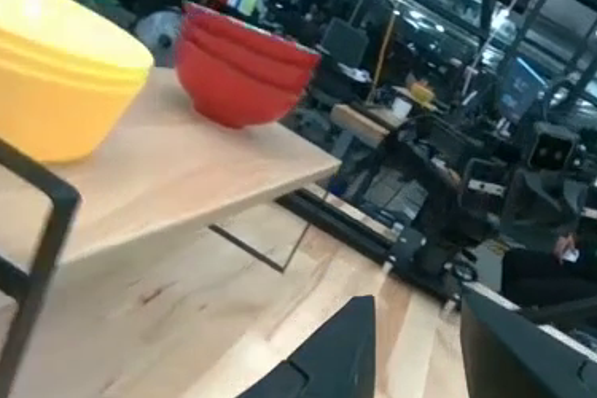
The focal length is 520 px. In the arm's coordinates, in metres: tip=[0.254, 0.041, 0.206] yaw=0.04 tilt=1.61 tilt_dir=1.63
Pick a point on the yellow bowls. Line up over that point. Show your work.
Yellow bowls: pixel (31, 67)
Going straight down, the gripper lands: below the image
Gap right in the image: about -0.152 m
Gap up in the image: about 0.106 m
Image right, in the arm's axes = (cos(yaw), sin(yaw)) = (cos(0.04), sin(0.04)) = (0.999, 0.040)
Image up, in the arm's axes = (-sin(yaw), cos(yaw)) = (-0.040, 0.999)
Move = gap right * image right + gap up * image up = -0.152 * (0.999, 0.040) + 0.106 * (-0.040, 0.999) = (-0.156, 0.100) m
Goal = tip + move = (0.254, 0.041) + (-0.156, 0.100) = (0.098, 0.141) m
Length of the move = sqrt((-0.156)^2 + 0.100^2) = 0.185 m
Lined up before the move (within 0.02 m)? 0.185 >= 0.02, so no
